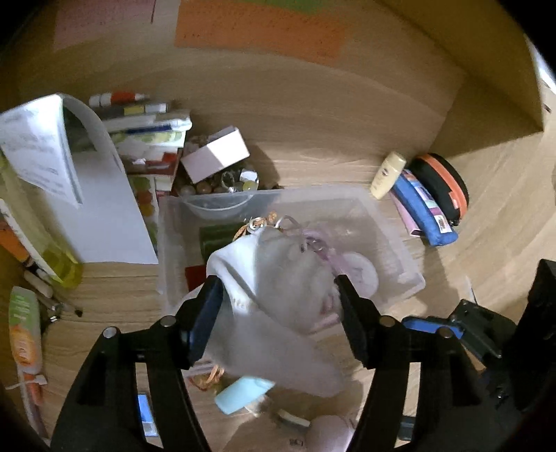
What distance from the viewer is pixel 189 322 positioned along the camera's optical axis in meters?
0.075

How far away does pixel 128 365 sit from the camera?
53 mm

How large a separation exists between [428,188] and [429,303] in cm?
22.2

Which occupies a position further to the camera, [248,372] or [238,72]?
[238,72]

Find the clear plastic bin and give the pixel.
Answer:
(390, 232)

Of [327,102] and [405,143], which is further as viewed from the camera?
[405,143]

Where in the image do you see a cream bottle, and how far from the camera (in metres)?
(387, 174), 0.357 metres

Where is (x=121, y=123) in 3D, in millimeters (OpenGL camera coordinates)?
(-147, 96, -144)

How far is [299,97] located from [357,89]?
96mm

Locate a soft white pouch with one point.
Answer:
[278, 289]

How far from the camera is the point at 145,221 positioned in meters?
0.198

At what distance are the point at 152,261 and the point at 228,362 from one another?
174mm

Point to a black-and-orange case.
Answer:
(441, 184)

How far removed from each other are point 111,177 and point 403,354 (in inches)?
7.86

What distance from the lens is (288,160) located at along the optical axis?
13.16 inches

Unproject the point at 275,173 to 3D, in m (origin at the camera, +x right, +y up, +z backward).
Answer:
(-0.004, 0.086, -0.347)

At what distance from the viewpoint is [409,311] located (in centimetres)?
24.8

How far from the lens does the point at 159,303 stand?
194mm

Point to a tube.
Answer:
(24,330)

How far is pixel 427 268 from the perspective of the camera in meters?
0.310

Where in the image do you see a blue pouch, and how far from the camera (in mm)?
[424, 209], 320 mm

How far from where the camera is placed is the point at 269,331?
98 millimetres
